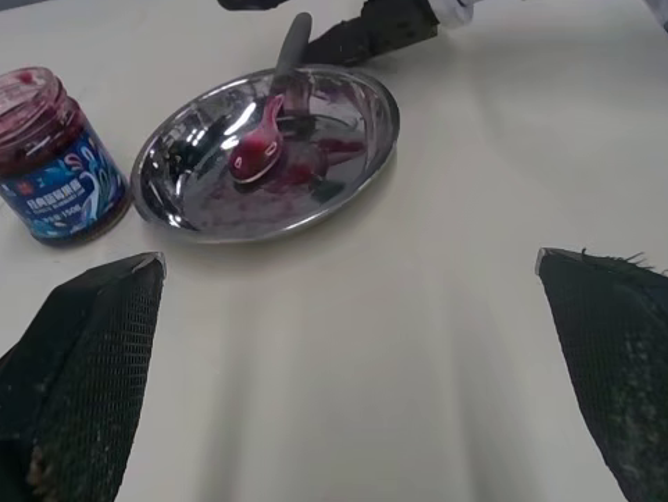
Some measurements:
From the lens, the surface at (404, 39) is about 29.8 centimetres away.
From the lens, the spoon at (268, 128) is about 30.0 centimetres away.
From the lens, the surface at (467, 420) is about 18.4 centimetres away.
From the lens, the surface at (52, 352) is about 6.3 centimetres away.
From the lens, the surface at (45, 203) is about 25.9 centimetres away.
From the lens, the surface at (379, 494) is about 17.4 centimetres away.
